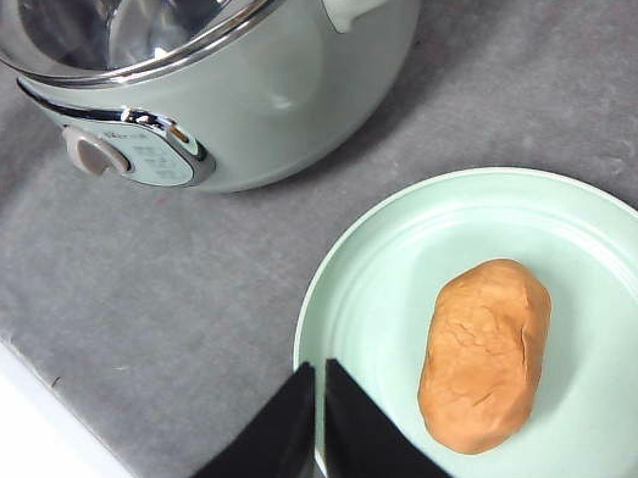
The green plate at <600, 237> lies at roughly 285 mm from the camera.
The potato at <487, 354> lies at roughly 233 mm from the camera.
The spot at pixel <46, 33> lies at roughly 336 mm from the camera.
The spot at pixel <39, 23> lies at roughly 336 mm from the camera.
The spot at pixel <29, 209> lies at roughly 436 mm from the camera.
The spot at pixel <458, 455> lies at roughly 278 mm from the camera.
